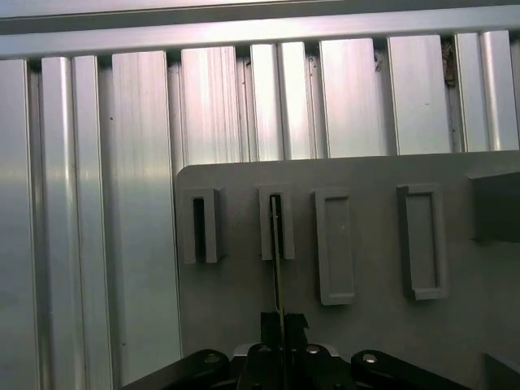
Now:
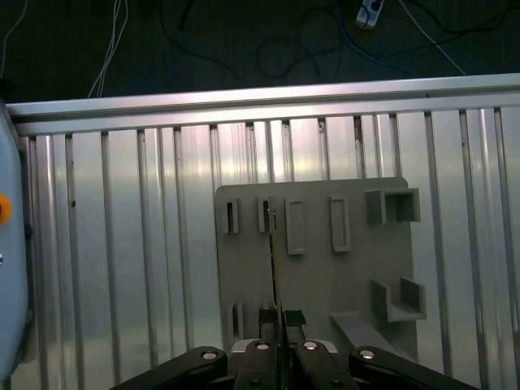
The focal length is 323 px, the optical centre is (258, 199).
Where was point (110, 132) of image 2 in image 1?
out of view
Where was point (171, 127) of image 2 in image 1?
[94, 55]
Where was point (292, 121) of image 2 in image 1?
[323, 44]
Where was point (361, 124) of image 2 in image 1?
[454, 51]
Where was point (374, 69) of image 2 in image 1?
hidden
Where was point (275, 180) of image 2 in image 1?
[293, 157]
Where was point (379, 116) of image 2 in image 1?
[489, 35]
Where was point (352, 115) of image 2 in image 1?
[438, 34]
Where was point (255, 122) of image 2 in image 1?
[254, 45]
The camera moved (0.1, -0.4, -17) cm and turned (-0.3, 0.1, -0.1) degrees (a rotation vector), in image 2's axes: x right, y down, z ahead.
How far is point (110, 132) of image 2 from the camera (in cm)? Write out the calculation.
In image 1: out of view, so can't triangulate
Depth ≈ 35.1 cm
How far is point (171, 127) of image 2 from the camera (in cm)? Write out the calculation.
In image 1: (94, 55)
Lens distortion: small
With the camera's turn undone = (94, 55) rotated by (0.3, -0.1, 0.1) degrees = (93, 53)
Parallax in x = 93 - 171 = -78 px
Pixels from centre = 93 - 258 = -165 px
Depth = (focal length × move right - pixels from centre × move ahead) / parallax = (323 × 0.1 - (-165) × (-17)) / (-78) = (32.3 - 2805) / (-78) = -2772.7 / (-78) = 35.5 cm
